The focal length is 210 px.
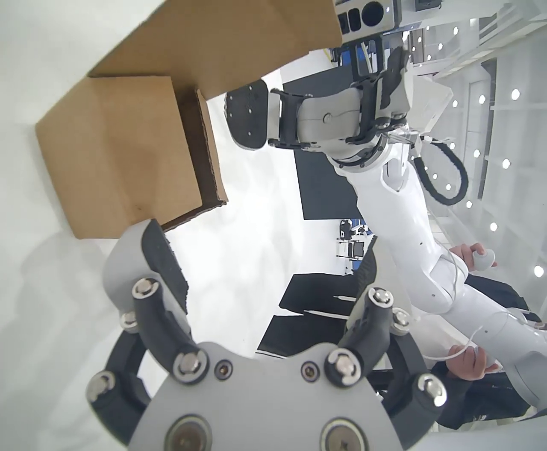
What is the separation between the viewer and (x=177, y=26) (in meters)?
0.072

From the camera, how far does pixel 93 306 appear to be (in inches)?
5.87

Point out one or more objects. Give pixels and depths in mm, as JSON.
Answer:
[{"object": "carton panel", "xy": [115, 158], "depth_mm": 98}]

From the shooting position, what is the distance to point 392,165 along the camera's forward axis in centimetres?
27.6

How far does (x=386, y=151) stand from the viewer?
0.776 ft

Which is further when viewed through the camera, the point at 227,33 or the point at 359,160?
the point at 359,160

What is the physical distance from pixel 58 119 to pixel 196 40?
8.7cm

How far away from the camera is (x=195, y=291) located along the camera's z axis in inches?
9.59

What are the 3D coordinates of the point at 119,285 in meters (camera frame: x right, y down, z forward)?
(-0.056, 0.022, 0.075)

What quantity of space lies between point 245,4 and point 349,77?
3.503 feet

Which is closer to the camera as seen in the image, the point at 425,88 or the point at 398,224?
the point at 398,224

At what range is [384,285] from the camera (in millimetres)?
85

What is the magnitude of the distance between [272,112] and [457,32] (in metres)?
8.591

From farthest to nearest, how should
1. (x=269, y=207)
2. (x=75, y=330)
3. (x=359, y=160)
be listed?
(x=269, y=207), (x=359, y=160), (x=75, y=330)

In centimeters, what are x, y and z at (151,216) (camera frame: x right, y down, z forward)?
(-6.5, -0.7, 11.3)

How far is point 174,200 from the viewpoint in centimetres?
12.3

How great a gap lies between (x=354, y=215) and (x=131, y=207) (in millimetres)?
1170

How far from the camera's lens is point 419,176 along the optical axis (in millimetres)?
189
